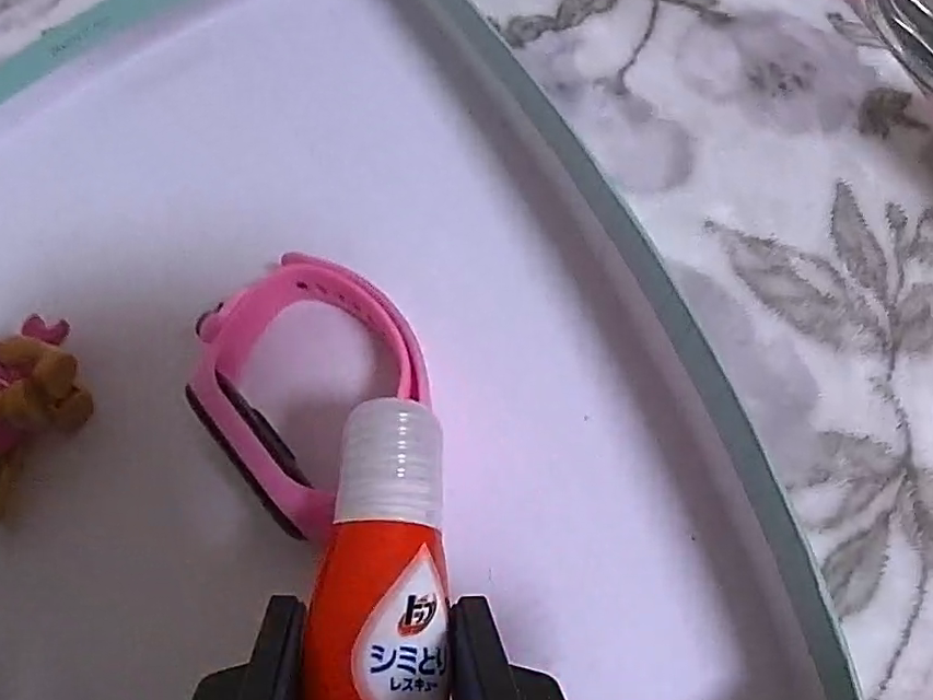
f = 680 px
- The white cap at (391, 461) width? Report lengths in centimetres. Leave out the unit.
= 1.8
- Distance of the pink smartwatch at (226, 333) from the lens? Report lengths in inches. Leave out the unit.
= 6.0
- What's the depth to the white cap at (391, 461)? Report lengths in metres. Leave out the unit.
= 0.117
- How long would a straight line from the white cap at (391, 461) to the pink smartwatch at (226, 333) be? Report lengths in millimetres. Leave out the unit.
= 60
